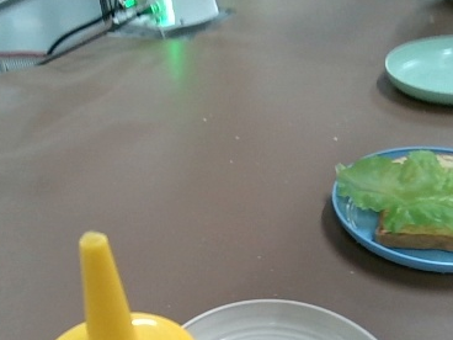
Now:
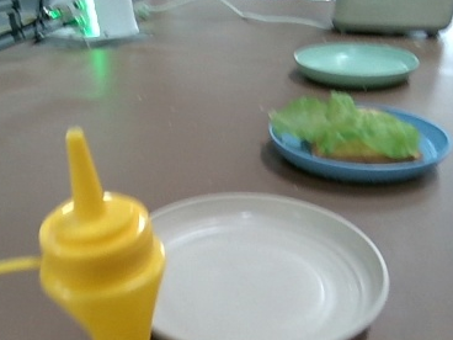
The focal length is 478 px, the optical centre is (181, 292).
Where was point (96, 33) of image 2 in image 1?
[171, 22]
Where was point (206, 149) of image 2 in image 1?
[263, 205]
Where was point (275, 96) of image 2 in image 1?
[354, 119]
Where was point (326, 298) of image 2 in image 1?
out of view
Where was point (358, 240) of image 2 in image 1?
out of view
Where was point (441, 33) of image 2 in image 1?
out of view
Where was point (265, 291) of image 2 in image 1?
out of view
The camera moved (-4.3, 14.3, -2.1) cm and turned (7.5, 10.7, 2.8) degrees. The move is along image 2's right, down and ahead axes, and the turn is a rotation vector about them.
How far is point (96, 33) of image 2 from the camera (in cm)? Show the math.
Match in image 1: (171, 22)
Lens distortion: small
With the camera's turn undone = (171, 22) rotated by (-7.5, -10.7, -2.8) degrees = (72, 97)
Parallax in y = 97 − 33 = 64 px
Pixels from centre = 97 − 292 = -195 px
Depth = (focal length × move down − pixels from centre × move ahead) / parallax = (478 × 14.3 − (-195) × (-2.1)) / 64 = (6835.4 − 409.5) / 64 = 6425.9 / 64 = 100.4 cm
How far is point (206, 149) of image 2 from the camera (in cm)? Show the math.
Match in image 1: (263, 205)
Lens distortion: small
With the camera's turn undone = (263, 205) rotated by (-7.5, -10.7, -2.8) degrees = (170, 268)
Parallax in y = 268 − 149 = 119 px
Pixels from centre = 268 − 292 = -24 px
Depth = (focal length × move down − pixels from centre × move ahead) / parallax = (478 × 14.3 − (-24) × (-2.1)) / 119 = (6835.4 − 50.4) / 119 = 6785 / 119 = 57.0 cm
